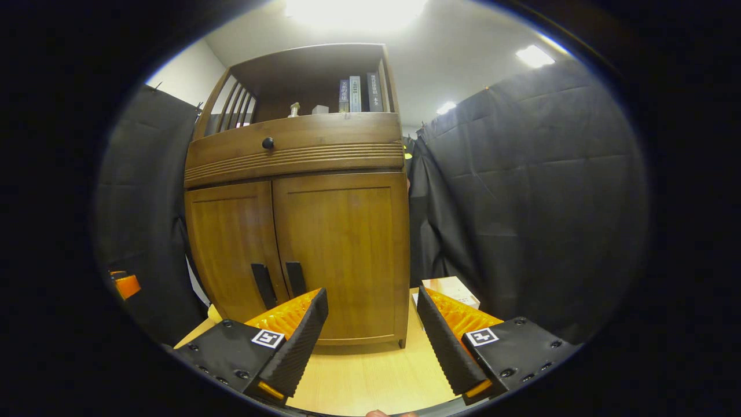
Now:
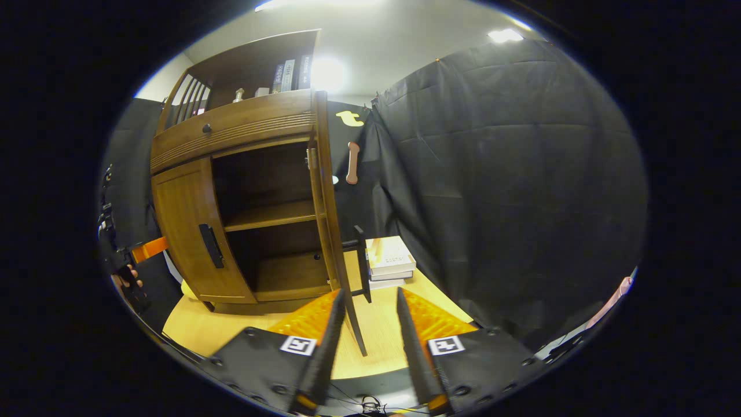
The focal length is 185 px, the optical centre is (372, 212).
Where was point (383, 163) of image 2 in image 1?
[432, 199]
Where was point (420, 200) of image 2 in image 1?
[472, 238]
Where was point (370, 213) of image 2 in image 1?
[418, 252]
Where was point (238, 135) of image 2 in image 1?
[310, 158]
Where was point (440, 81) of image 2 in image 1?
[493, 112]
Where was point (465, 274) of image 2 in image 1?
[512, 312]
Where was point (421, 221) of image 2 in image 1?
[471, 260]
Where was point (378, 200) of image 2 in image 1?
[426, 238]
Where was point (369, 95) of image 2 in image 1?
[411, 125]
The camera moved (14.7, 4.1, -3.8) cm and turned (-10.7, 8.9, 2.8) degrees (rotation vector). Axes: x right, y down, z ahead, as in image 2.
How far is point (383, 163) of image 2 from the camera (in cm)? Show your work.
Match in image 1: (432, 199)
Lens distortion: too large to triangulate
Depth by eye ≈ 141.9 cm
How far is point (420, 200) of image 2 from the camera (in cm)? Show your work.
Match in image 1: (472, 238)
Lens distortion: too large to triangulate
Depth by eye ≈ 115.0 cm
